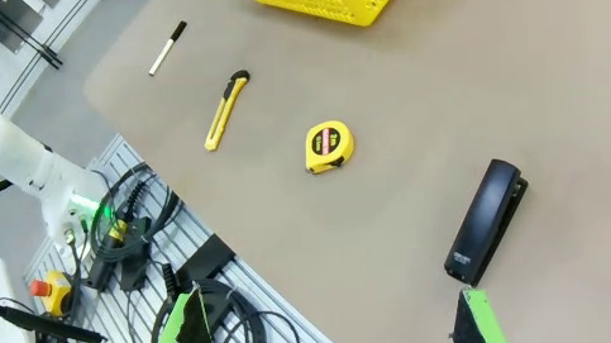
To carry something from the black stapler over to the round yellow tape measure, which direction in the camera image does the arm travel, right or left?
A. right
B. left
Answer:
B
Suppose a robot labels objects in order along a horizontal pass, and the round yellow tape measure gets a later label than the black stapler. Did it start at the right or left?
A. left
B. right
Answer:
B
